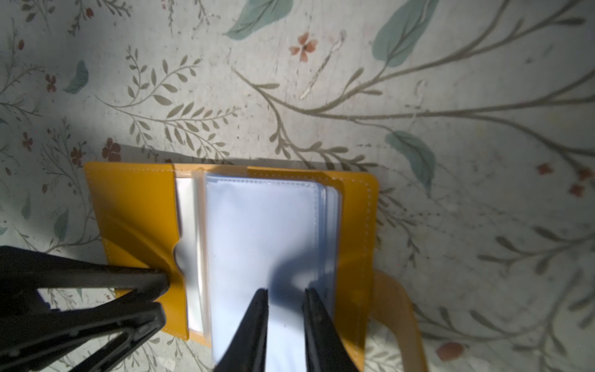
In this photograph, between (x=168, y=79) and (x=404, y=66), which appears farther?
(x=168, y=79)

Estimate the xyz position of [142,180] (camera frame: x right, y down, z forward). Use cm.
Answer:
(-8.2, -0.1, 11.8)

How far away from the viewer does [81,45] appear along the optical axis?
0.130 metres

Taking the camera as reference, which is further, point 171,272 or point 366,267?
point 171,272

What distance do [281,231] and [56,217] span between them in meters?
0.191

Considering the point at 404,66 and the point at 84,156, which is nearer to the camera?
the point at 404,66

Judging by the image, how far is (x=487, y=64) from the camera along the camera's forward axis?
71mm

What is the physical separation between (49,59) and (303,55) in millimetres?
178

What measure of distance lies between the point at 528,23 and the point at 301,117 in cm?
7.9

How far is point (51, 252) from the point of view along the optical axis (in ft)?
0.560

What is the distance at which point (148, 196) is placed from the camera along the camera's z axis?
0.119 m

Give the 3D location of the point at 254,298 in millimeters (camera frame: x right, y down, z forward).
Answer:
(-13, 44, 85)

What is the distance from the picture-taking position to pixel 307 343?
82 mm

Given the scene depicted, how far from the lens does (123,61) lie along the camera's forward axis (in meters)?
0.121

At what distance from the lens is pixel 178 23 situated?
106 mm

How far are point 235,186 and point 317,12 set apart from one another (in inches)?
3.06

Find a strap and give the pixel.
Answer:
(397,308)

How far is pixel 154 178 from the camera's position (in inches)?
4.55
